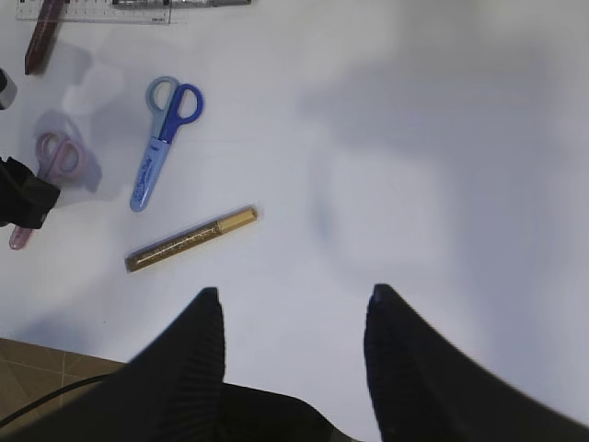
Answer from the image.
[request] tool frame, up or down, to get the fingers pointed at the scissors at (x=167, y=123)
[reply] down
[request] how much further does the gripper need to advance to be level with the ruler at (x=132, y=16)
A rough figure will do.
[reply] 35 centimetres
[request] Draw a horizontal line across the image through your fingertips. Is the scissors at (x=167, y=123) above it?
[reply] yes
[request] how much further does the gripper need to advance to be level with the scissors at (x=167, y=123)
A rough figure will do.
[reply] 30 centimetres
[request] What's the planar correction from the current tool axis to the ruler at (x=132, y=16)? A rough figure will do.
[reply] 14 centimetres left, 6 centimetres up
